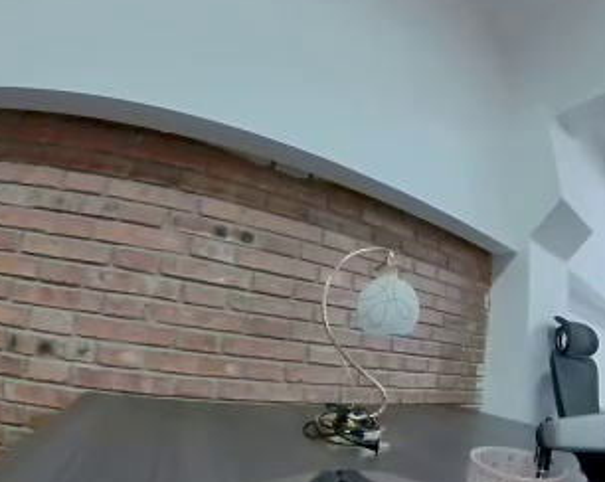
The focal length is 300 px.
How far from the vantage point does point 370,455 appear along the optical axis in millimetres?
418

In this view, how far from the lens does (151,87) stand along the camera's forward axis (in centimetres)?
70.0

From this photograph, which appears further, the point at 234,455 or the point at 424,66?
the point at 424,66

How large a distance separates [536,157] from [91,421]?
1708 mm

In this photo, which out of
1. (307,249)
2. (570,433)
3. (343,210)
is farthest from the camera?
(343,210)

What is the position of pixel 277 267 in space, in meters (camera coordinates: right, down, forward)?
(-0.070, 0.073, 0.837)

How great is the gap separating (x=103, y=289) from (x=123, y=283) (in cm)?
5.0

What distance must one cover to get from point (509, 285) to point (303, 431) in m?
1.076

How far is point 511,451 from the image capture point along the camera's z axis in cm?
19.5

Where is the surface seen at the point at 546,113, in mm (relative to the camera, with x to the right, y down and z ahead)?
(1082, -657, 1130)

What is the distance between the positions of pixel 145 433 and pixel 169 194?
58.2 centimetres

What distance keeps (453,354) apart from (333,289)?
1.926ft

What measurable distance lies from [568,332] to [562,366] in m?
0.141

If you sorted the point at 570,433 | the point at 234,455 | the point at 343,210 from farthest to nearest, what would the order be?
the point at 343,210
the point at 234,455
the point at 570,433

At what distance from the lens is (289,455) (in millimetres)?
396

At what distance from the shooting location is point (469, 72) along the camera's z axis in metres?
1.283

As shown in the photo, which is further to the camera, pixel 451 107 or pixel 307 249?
pixel 451 107

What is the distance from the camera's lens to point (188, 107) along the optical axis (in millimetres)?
722

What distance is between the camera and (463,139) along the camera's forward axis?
1115 millimetres

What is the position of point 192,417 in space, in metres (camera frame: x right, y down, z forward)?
(-0.233, 0.346, 0.519)

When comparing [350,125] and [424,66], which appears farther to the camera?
[424,66]

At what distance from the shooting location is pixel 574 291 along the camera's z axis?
1.444m

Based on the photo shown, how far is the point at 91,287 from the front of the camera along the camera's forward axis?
648 mm
